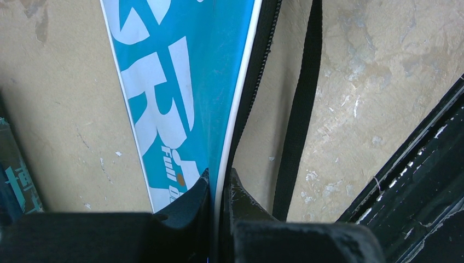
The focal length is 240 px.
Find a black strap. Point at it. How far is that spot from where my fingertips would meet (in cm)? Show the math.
Where the fingertips would meet: at (223, 173), depth ≈ 14.8 cm
Black strap: at (305, 92), depth ≈ 23.9 cm
Forward = object depth - fingertip depth = 23.9 - 14.8 = 9.1 cm
Right of the fingertips ≈ 7.9 cm
Down from the fingertips ≈ -6.6 cm
Straight-line distance = sqrt(forward^2 + right^2 + down^2) = sqrt(9.1^2 + 7.9^2 + (-6.6)^2) = 13.7 cm
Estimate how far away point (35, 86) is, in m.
0.25
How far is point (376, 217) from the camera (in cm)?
24.6
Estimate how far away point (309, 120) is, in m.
0.24
